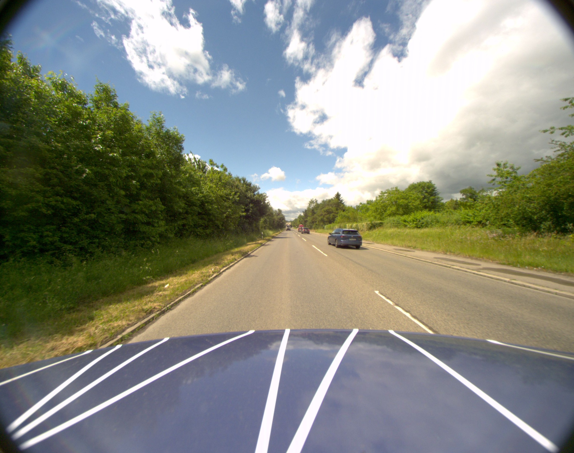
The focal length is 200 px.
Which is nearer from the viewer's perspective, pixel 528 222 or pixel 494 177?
pixel 528 222

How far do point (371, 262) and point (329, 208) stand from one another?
58.6m

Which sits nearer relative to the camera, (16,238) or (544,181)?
(16,238)

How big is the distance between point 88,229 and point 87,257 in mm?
972

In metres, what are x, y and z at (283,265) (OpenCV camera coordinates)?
(-0.19, 1.60, 8.84)

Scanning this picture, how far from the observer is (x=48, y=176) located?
18.1 feet

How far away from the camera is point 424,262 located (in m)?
9.40

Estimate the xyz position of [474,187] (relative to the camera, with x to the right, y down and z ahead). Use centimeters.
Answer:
(5956, -1329, 6444)

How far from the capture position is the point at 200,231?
14.9m

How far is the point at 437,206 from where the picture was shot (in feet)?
193

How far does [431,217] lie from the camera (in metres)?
22.0

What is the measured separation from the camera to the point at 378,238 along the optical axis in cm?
2389

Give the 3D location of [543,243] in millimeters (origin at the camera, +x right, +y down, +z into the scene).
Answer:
(12130, 707, 9559)

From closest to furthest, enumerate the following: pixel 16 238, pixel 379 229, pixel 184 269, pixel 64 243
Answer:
pixel 16 238
pixel 64 243
pixel 184 269
pixel 379 229

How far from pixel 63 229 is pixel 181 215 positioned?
7317 mm

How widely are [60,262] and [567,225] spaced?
21.1 meters

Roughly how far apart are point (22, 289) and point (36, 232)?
218 cm

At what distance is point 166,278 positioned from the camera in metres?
7.17

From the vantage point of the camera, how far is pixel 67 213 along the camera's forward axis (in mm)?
6239

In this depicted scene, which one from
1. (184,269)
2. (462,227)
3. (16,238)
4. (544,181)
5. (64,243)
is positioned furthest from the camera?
(462,227)

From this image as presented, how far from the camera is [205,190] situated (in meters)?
15.6

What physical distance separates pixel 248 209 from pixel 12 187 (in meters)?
25.3

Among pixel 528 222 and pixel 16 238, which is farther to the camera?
pixel 528 222
